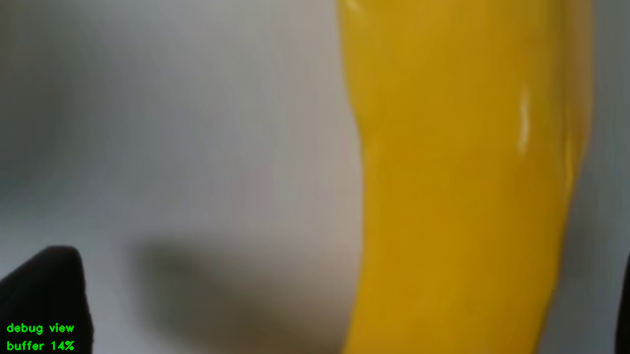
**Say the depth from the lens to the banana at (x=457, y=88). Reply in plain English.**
Around 10.6 cm.

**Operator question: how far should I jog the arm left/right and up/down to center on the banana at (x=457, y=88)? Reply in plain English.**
Shift it 1.5 cm right and 3.4 cm up.

